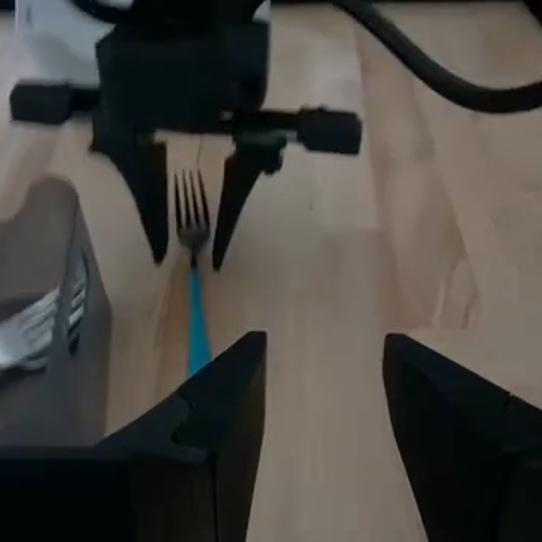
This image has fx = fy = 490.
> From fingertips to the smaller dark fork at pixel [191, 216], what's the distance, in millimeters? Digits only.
245
